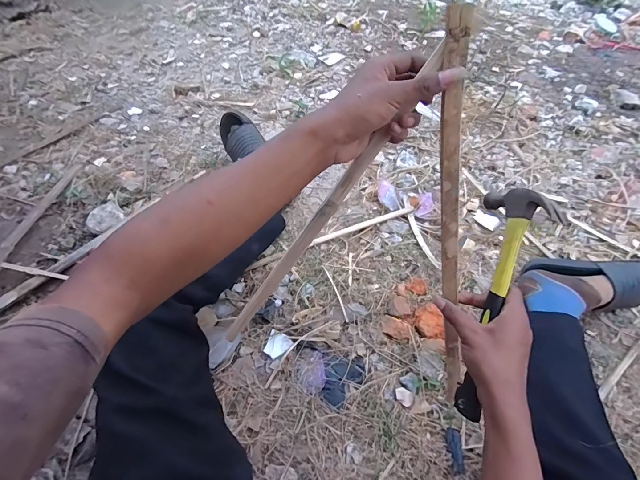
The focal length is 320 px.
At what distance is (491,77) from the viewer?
117.8cm

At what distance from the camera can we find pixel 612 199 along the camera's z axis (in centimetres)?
86.8

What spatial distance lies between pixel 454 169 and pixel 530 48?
53.90 inches

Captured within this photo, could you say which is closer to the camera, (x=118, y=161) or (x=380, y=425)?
(x=380, y=425)

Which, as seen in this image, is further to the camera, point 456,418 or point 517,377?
point 456,418

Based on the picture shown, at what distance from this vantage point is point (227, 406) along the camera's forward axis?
574mm

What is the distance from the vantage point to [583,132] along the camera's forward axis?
1.02 meters

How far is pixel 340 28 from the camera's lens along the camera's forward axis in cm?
144.6

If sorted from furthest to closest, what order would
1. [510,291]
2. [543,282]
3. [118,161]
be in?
[118,161], [543,282], [510,291]

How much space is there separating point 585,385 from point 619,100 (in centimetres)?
112.4

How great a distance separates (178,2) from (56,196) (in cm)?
133.1

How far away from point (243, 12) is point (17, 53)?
95.7 centimetres

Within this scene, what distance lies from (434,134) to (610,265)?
594mm

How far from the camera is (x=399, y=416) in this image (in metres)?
0.55

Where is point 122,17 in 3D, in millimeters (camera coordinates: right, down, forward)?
(-953, -1077, 1575)

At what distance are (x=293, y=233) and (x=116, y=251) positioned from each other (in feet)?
1.82

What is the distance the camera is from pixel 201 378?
48.6cm

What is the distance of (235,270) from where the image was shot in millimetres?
638

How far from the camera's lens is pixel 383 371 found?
593 mm

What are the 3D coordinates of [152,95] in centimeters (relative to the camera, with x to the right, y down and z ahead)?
(-59.9, -51.8, 117.2)

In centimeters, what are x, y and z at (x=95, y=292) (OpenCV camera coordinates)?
(-16.2, 3.8, 23.9)

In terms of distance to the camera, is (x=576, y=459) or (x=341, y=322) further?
(x=341, y=322)

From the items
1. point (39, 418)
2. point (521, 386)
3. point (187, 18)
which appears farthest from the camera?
point (187, 18)
